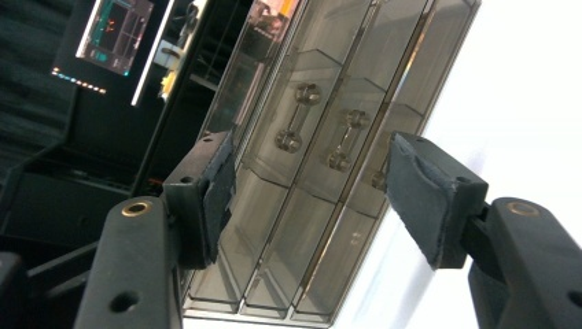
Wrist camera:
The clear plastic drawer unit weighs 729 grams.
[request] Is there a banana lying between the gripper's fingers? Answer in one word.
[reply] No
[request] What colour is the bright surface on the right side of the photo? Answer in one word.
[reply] White
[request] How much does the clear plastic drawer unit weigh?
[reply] The clear plastic drawer unit weighs 729 grams.
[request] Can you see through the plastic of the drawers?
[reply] Yes, the plastic of the drawers is see-through.
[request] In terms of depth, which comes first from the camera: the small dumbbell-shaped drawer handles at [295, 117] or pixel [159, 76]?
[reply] small dumbbell-shaped drawer handles at [295, 117]
